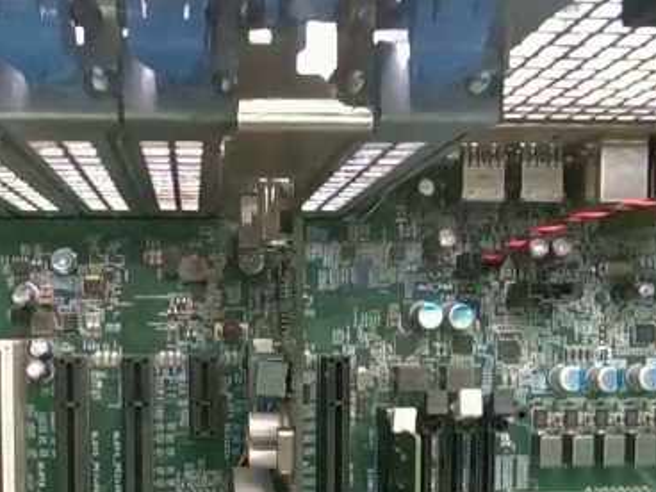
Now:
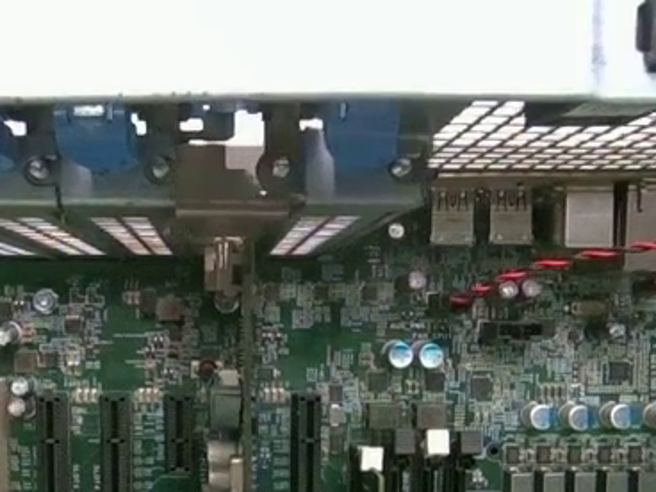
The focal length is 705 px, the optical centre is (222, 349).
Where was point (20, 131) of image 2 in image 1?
[79, 38]
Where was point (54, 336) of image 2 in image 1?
[72, 297]
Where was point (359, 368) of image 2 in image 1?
[386, 330]
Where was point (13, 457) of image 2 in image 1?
[29, 423]
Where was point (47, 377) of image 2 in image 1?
[65, 339]
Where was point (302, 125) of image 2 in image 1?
[376, 38]
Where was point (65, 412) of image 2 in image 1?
[84, 376]
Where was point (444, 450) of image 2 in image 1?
[477, 410]
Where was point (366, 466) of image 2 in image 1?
[398, 427]
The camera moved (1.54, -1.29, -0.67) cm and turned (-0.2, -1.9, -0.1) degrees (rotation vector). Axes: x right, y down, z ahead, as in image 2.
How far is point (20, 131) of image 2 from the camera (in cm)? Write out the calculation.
Same point in image 1: (79, 38)
Lens distortion: small
Corrected for the turn = (79, 38) rotated by (0.2, 1.9, 0.1) degrees = (104, 37)
Parallax in y = 37 - 131 = -94 px
Pixels from centre = 37 - 349 = -312 px
Depth = (focal length * move down - pixels from centre * move ahead) / parallax = (705 * (-1.29) - (-312) * (-0.67)) / (-94) = (-909.45 - 209.04) / (-94) = -1118.49 / (-94) = 11.9 cm
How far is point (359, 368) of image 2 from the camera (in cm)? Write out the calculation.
Same point in image 1: (386, 330)
Lens distortion: small
Corrected for the turn = (386, 330) rotated by (0.2, 1.9, 0.1) degrees = (411, 328)
Parallax in x = 411 - 359 = 52 px
Pixels from centre = 411 - 222 = 189 px
Depth = (focal length * move right - pixels from centre * move ahead) / parallax = (705 * 1.54 - 189 * (-0.67)) / 52 = (1085.7 - (-126.63)) / 52 = 1212.33 / 52 = 23.3 cm
